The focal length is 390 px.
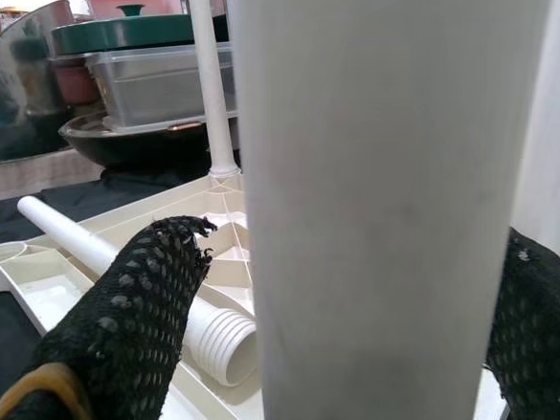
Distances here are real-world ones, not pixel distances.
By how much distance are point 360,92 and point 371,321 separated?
0.108 feet

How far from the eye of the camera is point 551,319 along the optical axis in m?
0.06

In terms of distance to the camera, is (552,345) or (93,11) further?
(93,11)

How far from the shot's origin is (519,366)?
0.220 ft

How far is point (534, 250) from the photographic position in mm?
70

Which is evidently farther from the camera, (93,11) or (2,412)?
(93,11)

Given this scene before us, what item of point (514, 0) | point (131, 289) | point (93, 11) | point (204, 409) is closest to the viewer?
point (514, 0)

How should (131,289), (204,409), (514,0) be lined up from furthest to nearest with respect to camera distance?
(204,409), (131,289), (514,0)

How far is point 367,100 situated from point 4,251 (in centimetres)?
52.8

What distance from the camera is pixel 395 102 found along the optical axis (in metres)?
0.05

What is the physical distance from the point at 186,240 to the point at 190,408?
0.21m

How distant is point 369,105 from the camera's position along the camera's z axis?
0.05 meters

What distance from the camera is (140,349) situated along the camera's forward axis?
0.06 m

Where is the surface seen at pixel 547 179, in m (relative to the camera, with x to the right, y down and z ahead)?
(0.264, -0.030, 0.378)

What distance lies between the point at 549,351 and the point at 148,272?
0.07m

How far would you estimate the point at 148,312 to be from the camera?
68mm

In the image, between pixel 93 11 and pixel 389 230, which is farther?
pixel 93 11

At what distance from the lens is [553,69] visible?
35.6cm

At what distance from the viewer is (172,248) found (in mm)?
80

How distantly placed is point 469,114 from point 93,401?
2.50 inches

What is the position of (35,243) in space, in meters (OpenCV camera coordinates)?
(-0.286, 0.039, 0.464)

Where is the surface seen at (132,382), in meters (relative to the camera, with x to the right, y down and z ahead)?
(-0.023, 0.027, 0.062)

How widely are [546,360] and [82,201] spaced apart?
2.312ft
